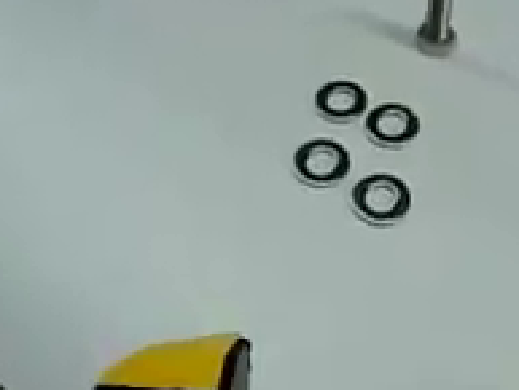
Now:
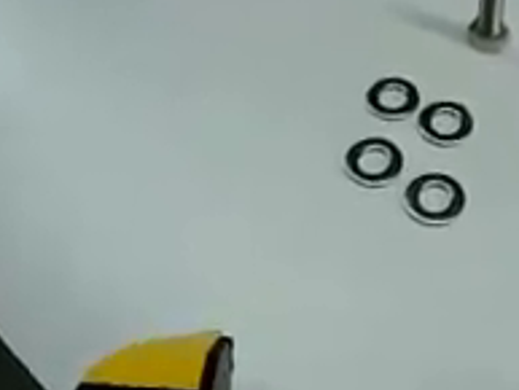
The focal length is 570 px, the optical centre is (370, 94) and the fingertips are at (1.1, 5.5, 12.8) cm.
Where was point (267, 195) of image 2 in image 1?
[219, 197]
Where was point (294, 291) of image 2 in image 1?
[247, 293]
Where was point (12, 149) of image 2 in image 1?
out of view
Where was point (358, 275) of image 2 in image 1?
[309, 276]
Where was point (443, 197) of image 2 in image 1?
[389, 197]
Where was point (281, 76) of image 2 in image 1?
[232, 80]
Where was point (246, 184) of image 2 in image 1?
[198, 186]
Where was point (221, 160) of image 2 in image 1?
[174, 162]
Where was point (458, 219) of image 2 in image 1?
[404, 219]
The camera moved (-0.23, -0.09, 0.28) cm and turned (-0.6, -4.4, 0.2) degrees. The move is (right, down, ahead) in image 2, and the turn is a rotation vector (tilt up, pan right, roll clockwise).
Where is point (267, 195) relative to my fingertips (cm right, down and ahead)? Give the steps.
Same point in image 1: (219, 197)
Lens distortion: small
With the camera's turn undone = (219, 197) rotated by (0.6, 4.4, -0.2) degrees = (266, 190)
Disparity in y = 190 - 195 = -5 px, too small to triangulate
Depth by eye ≈ 18.9 cm
Right of the camera = (x - centre x) × depth / focal length = (267 - 370) × 18.9 / 570 = -3.4 cm
Down from the camera = (y - centre y) × depth / focal length = (195 - 94) × 18.9 / 570 = 3.3 cm
Offset = (right, down, depth) - fingertips = (-3.4, 3.3, 18.9) - (1.1, 5.5, 12.8) = (-4.5, -2.2, 6.1) cm
Would the fingertips close on that exact spot? no
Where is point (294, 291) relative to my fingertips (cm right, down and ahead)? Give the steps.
Same point in image 1: (247, 293)
Lens distortion: too large to triangulate
Depth by eye ≈ 16.6 cm
Right of the camera ≈ -2.3 cm
Down from the camera ≈ 6.0 cm
Offset = (right, down, depth) - fingertips = (-2.3, 6.0, 16.6) - (1.1, 5.5, 12.8) = (-3.4, 0.5, 3.8) cm
Would the fingertips close on that exact spot? no
